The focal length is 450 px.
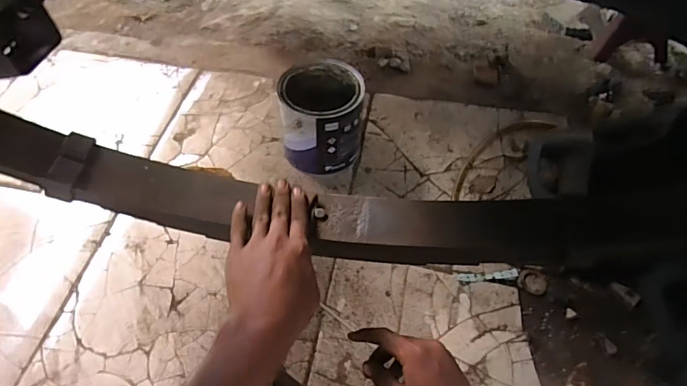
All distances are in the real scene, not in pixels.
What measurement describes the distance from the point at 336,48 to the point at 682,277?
77.6 centimetres

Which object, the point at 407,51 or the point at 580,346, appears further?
the point at 407,51

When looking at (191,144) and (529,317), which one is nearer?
(529,317)

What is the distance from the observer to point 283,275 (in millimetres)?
406

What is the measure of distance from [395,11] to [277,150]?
1.637 ft

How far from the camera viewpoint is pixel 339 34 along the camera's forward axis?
3.524 ft

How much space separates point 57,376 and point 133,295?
14.5 centimetres

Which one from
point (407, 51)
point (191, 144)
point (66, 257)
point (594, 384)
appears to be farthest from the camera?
point (407, 51)

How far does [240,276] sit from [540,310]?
513mm

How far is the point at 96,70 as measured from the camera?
1000 mm

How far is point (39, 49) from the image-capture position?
1.152 ft

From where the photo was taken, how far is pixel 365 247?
493 mm

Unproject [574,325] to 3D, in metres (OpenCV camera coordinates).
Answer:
(0.347, 0.199, 0.694)

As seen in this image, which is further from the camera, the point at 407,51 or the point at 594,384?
the point at 407,51

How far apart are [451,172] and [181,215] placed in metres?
0.53

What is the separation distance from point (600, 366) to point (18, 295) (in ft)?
2.88

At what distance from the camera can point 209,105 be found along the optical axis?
3.078 feet

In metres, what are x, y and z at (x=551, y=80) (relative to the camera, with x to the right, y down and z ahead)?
(0.433, -0.235, 0.962)

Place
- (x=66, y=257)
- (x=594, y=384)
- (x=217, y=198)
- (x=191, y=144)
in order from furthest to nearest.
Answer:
1. (x=191, y=144)
2. (x=66, y=257)
3. (x=594, y=384)
4. (x=217, y=198)

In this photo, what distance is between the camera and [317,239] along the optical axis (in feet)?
1.60

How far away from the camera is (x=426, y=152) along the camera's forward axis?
2.888 feet

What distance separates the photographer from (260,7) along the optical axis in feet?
3.68

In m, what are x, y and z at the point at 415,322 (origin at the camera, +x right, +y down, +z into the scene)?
(0.108, 0.196, 0.688)
